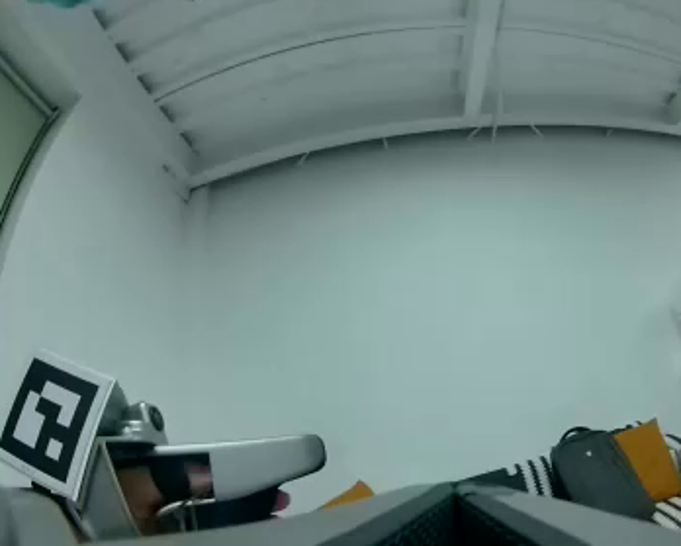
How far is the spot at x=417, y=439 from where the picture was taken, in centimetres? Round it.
121 cm or so.
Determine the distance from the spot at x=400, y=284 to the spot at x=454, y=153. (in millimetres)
My estimate is 1023 mm.
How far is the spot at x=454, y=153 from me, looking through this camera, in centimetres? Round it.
The spot at x=454, y=153 sits about 187 cm away.
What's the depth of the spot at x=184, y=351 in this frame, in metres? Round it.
It's about 1.75 m away.
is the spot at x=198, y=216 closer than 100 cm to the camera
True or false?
false
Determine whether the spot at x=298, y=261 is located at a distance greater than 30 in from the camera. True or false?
true
